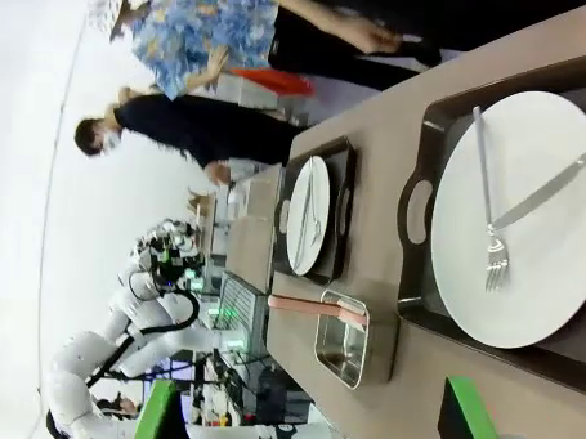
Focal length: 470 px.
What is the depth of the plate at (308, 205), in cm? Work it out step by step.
Physical size ≈ 26.5 cm
Edges: (302, 275), (314, 157)
Apparent size = √((314 - 302)² + (275 - 157)²) = 119 px
Distance = focal length × physical size / apparent size = 470 × 26.5 / 119 = 104.7 cm
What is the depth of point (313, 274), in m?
0.99
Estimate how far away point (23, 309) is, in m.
4.05
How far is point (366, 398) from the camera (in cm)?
73.0
